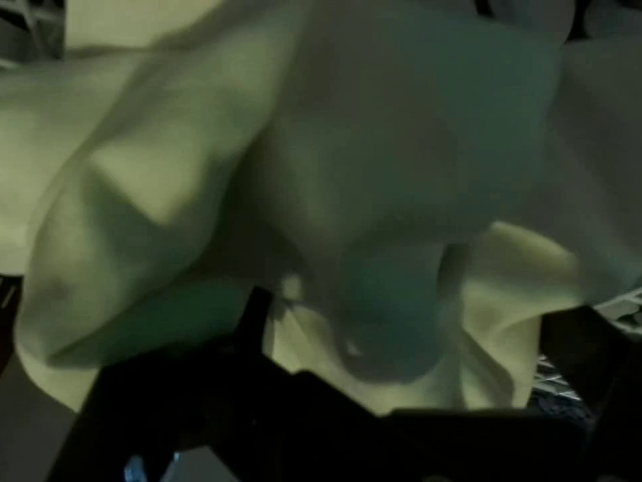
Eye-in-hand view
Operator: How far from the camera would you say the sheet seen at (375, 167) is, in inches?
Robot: 4.4
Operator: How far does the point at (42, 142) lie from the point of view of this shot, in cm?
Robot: 11.6
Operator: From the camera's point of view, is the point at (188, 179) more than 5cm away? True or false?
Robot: True
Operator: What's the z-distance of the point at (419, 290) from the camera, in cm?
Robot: 12.2
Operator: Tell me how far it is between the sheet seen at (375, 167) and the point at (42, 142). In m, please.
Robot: 0.079
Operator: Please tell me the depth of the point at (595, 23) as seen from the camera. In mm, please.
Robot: 267
